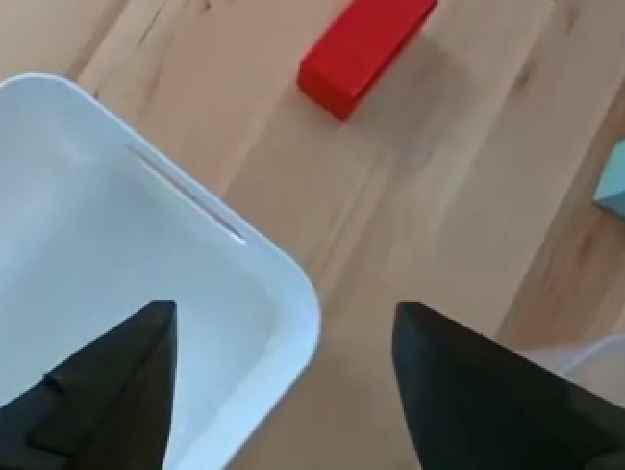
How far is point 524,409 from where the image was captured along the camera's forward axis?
73mm

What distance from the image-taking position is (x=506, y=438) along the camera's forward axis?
76mm

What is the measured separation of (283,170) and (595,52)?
159 mm

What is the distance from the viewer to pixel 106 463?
6.2 cm

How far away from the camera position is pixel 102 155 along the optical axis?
0.913ft

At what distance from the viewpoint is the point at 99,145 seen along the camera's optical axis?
0.278m

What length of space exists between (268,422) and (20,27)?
0.218 metres

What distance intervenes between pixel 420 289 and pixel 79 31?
200 millimetres

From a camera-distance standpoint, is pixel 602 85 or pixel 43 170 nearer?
pixel 43 170

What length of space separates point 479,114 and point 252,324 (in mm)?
143

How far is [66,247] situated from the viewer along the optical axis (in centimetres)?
27.1

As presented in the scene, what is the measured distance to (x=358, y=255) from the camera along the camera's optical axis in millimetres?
285

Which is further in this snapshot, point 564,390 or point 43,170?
point 43,170

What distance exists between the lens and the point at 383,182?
291 mm

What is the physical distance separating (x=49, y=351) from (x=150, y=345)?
208 mm

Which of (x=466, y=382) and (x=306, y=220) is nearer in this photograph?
(x=466, y=382)

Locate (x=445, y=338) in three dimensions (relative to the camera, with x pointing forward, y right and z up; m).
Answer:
(0.093, 0.019, -0.015)

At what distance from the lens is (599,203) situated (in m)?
0.297

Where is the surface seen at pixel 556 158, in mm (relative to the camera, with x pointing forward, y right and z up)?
(301, 111, 35)

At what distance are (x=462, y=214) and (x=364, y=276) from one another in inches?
2.10

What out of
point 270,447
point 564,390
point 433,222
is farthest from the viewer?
point 433,222

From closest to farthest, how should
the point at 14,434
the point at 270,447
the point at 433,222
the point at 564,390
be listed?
1. the point at 14,434
2. the point at 564,390
3. the point at 270,447
4. the point at 433,222

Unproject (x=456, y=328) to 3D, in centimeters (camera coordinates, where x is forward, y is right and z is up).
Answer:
(9.8, 2.2, -1.4)
